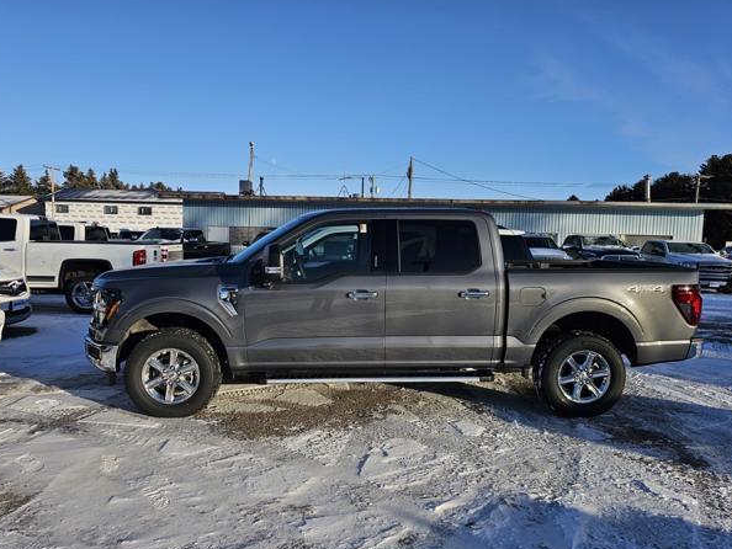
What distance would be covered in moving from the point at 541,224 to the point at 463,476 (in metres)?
33.4

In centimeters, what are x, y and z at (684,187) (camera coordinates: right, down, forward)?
(4038, -1101, 7319)

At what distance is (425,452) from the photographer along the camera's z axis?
442 cm

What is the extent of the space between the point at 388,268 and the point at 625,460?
242cm

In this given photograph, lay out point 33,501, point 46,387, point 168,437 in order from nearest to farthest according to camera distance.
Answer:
1. point 33,501
2. point 168,437
3. point 46,387

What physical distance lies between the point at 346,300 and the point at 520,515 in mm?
2267

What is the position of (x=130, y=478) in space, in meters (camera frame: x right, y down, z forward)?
(-1.61, 1.39, 3.86)

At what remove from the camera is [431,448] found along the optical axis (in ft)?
14.8

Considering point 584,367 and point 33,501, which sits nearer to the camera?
point 33,501

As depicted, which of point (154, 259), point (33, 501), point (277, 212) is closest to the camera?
point (33, 501)

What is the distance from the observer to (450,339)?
5.15 meters

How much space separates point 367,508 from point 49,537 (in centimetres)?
180

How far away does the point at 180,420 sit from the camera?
503 centimetres

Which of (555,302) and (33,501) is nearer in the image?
(33,501)

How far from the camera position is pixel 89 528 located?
3.20 m

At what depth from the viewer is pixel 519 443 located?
4.64m

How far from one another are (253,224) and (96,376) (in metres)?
29.1

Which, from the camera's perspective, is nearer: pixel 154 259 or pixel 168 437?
pixel 168 437

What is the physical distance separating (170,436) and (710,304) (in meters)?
14.6

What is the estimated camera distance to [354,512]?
3.47 metres

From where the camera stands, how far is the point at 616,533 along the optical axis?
3.29 m

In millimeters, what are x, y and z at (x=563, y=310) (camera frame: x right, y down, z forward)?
(1792, 330, 5205)

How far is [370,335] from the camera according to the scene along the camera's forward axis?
509 cm
